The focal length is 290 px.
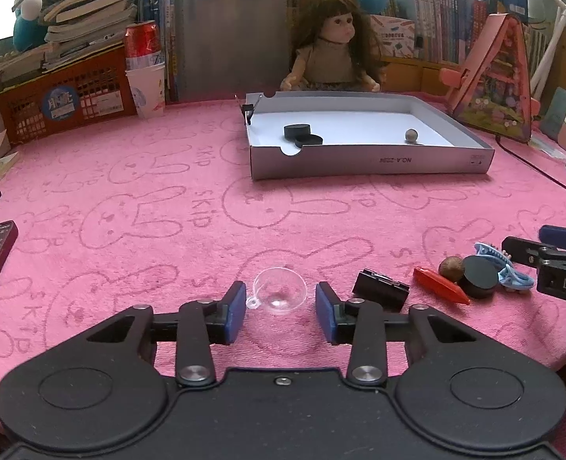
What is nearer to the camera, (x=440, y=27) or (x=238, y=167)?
(x=238, y=167)

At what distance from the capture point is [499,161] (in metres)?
0.34

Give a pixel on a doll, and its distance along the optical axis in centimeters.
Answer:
[333, 48], 45.7 centimeters

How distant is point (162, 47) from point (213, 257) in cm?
49.1

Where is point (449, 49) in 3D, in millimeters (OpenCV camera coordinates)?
(436, -463, 565)

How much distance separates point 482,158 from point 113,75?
65.0 cm

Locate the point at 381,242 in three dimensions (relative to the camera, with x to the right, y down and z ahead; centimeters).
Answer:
(7.5, 1.0, 21.6)

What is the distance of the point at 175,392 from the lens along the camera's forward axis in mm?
55

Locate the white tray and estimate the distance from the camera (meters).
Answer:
(367, 163), 0.284 meters

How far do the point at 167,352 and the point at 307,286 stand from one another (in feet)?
0.31

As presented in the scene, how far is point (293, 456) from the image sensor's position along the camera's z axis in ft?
0.13

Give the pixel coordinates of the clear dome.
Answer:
[280,290]

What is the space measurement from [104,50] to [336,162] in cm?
49.6

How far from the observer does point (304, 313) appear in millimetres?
171

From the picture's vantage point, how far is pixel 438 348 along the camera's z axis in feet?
0.22

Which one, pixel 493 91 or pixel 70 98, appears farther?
pixel 70 98

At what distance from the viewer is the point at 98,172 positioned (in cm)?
31.4

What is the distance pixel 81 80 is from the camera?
0.44 metres

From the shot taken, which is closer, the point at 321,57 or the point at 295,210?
the point at 295,210

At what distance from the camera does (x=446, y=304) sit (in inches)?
6.70
